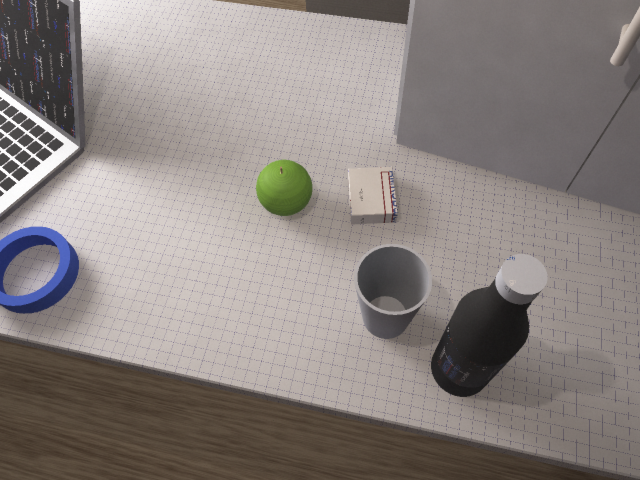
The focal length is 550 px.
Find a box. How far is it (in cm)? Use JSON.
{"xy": [372, 195], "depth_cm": 65.0}
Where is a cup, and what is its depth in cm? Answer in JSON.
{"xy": [391, 288], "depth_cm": 59.2}
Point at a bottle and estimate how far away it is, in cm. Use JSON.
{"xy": [488, 327], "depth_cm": 41.7}
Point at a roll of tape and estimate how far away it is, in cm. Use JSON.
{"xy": [56, 282], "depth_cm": 60.9}
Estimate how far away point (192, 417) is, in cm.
132.6
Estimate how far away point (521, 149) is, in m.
0.631
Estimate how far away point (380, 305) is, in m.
0.603
